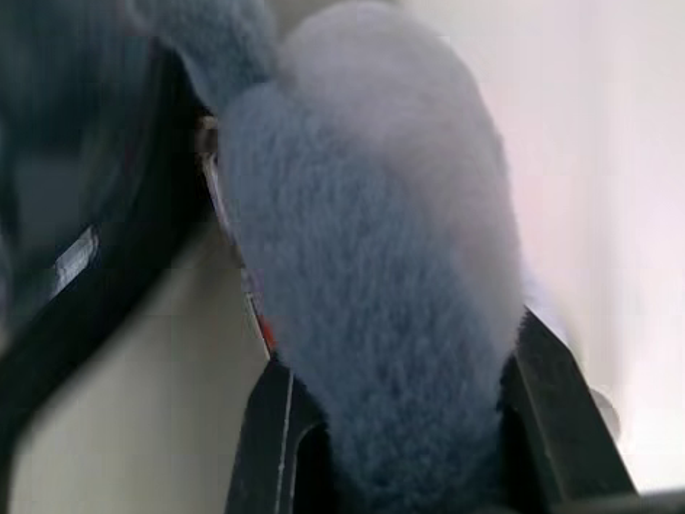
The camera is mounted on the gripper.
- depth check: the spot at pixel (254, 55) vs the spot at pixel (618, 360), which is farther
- The spot at pixel (618, 360)
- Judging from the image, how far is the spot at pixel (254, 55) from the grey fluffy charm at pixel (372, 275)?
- Approximately 3.0 centimetres
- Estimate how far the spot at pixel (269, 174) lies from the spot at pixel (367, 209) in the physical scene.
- Approximately 1.2 centimetres
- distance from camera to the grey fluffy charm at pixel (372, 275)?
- Approximately 5.9 centimetres
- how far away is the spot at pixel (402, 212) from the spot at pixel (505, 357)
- Approximately 2.0 centimetres
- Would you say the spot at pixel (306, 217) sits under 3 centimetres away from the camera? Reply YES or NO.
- NO
